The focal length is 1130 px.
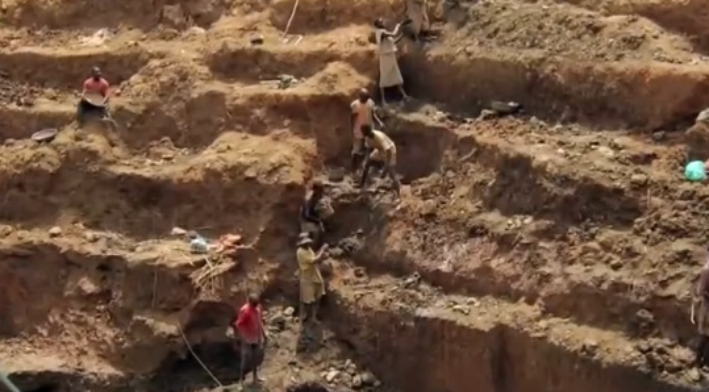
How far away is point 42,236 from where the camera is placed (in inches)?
575

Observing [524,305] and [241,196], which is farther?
[241,196]

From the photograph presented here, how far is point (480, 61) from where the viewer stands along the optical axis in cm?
1429

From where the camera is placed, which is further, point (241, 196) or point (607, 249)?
point (241, 196)

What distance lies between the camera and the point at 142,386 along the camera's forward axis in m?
13.4

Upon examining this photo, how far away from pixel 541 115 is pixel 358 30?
3148 mm

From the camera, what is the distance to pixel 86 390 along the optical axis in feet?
44.3

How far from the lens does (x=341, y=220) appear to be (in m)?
13.8

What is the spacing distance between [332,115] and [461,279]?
3.32m

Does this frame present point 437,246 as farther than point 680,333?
Yes

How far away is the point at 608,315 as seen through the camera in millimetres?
11179

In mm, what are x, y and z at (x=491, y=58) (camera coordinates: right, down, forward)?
(1738, -1744, 14200)

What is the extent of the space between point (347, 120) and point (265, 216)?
1.72 meters

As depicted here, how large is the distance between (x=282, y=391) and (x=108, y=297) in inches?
113

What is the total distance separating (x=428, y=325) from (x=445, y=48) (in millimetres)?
4324

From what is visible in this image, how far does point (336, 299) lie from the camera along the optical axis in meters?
13.0

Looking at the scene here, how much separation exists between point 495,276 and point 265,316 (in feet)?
9.43

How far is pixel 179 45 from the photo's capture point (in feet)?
53.9

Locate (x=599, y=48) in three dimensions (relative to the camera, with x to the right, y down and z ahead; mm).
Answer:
(2994, -1810, 13639)

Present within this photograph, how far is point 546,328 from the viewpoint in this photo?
11.3 metres

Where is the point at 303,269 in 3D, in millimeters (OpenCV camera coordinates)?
(-575, 824, 12788)
